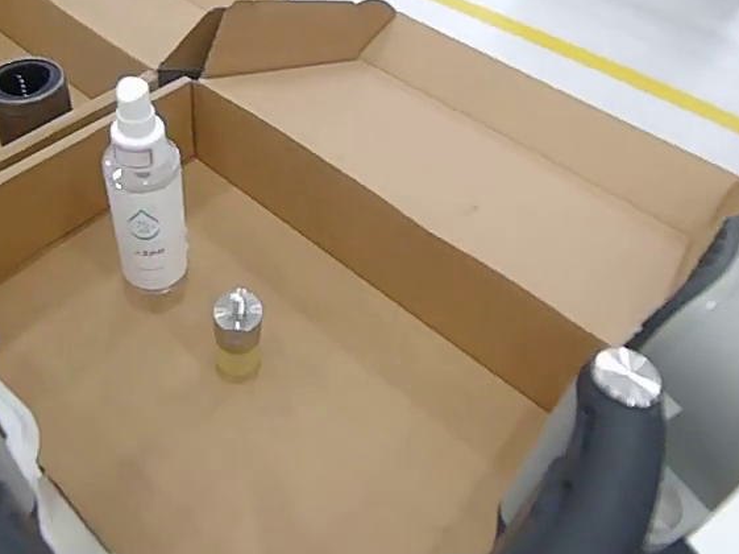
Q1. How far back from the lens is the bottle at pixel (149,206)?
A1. 0.326 m

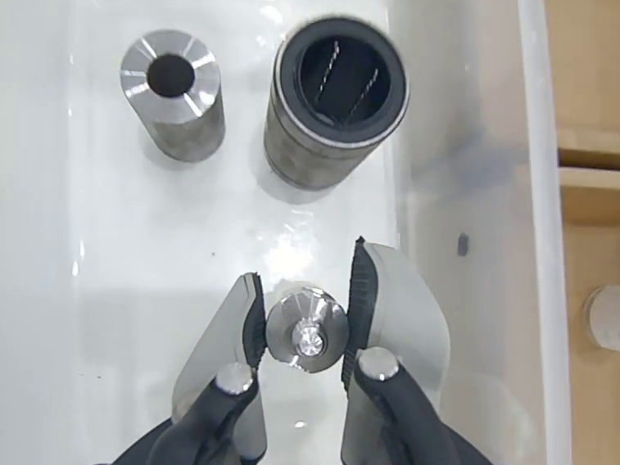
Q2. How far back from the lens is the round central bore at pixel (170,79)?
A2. 0.155 m

